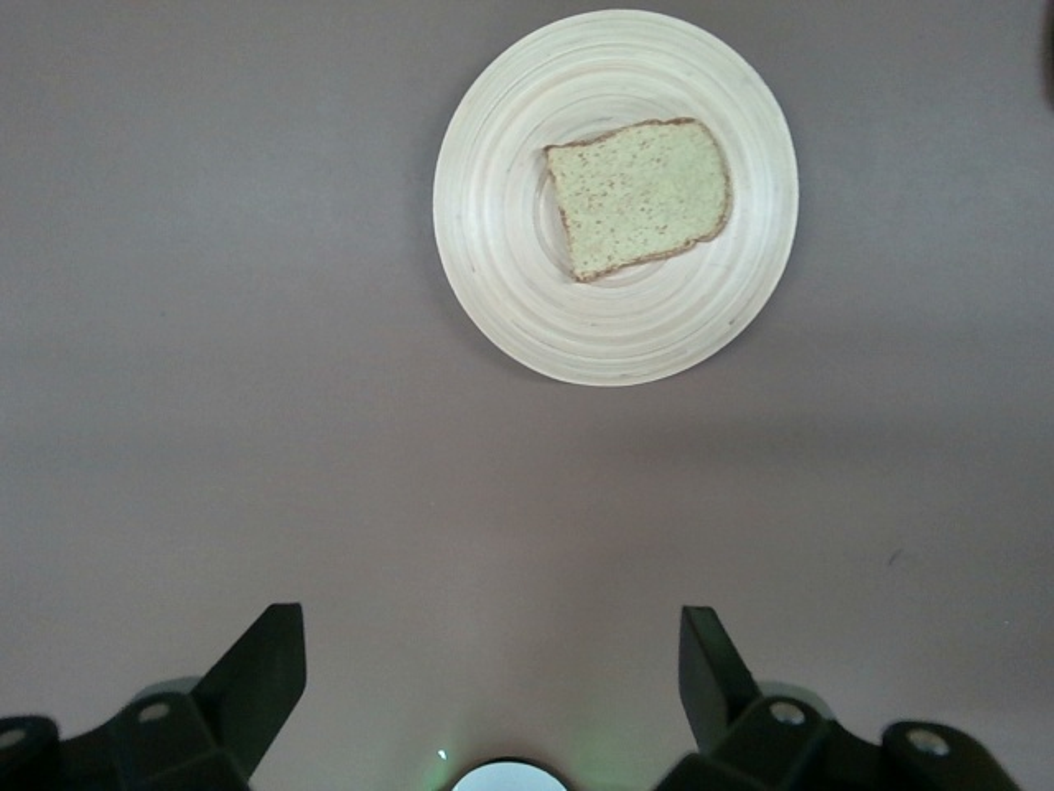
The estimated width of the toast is 14 centimeters.
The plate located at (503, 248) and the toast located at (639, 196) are 12 centimeters apart.
